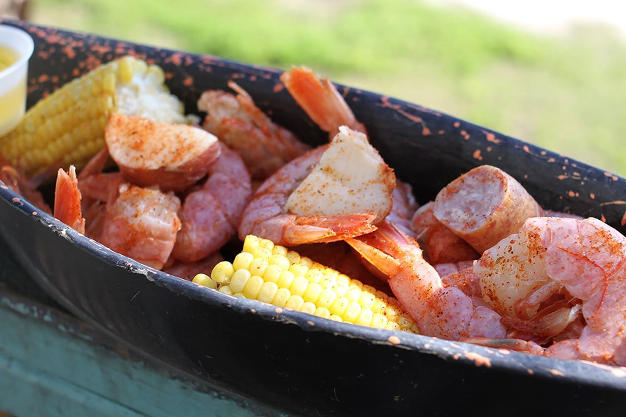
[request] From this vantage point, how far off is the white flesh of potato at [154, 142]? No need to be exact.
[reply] Its depth is about 0.38 metres.
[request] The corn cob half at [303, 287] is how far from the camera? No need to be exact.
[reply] 0.33 metres.
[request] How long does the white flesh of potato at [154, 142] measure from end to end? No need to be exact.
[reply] Roughly 0.04 metres.
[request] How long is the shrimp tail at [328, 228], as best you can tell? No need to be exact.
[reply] 0.03 metres or so.
